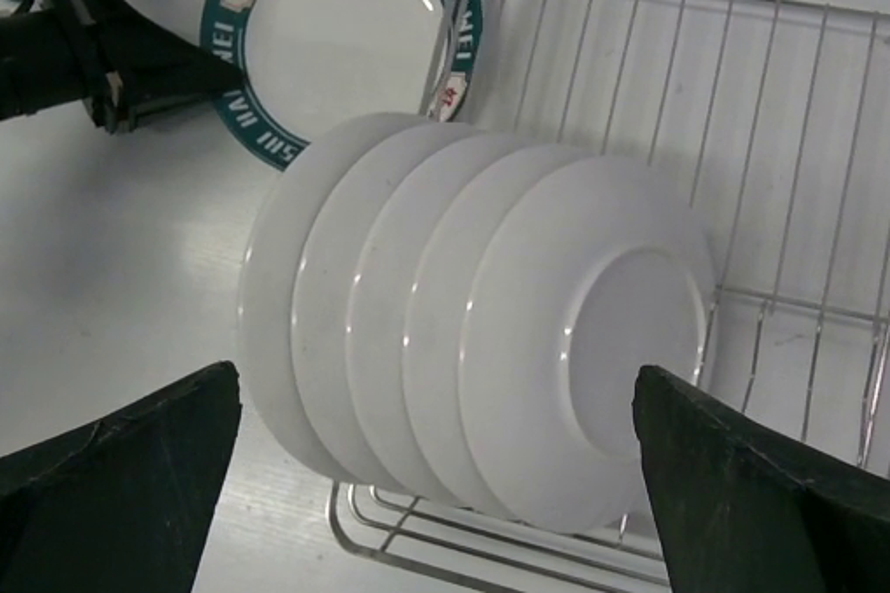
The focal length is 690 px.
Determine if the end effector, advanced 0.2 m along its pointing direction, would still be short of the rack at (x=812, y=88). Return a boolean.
true
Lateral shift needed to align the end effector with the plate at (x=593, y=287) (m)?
right 0.064 m
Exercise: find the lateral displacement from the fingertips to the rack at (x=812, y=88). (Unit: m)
right 0.234 m
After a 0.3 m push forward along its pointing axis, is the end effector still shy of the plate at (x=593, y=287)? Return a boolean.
false
